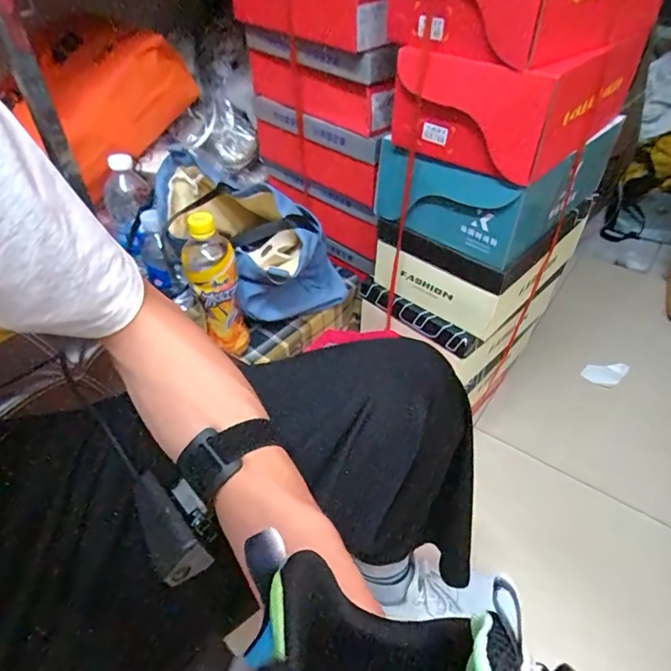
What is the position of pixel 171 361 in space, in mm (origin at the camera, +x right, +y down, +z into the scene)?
(-112, 17, 328)

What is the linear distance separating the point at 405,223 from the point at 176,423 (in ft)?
1.579

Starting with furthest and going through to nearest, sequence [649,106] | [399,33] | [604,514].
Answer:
[649,106] → [604,514] → [399,33]

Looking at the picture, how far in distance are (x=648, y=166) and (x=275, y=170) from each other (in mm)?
1327

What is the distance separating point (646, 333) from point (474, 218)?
2.673 feet

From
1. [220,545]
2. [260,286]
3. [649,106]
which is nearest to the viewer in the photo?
[220,545]

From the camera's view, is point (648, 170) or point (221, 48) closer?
point (221, 48)

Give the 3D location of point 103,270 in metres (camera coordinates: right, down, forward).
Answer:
(-0.149, -0.042, 0.306)

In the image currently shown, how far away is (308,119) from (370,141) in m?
0.145

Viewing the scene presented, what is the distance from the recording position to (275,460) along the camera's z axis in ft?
0.973

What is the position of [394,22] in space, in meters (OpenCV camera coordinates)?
(0.070, -0.377, 0.576)

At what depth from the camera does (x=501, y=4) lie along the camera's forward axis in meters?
0.567

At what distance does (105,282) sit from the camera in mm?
308

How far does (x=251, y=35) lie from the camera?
817mm

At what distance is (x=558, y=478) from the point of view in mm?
917

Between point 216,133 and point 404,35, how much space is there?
53.8cm

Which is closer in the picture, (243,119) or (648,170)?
(243,119)

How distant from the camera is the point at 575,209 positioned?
711 mm

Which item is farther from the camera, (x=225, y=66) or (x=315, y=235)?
(x=225, y=66)

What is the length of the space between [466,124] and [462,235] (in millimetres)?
146

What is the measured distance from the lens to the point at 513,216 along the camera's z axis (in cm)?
55.8

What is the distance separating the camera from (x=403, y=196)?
0.658 meters

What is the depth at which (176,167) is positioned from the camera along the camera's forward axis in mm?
776
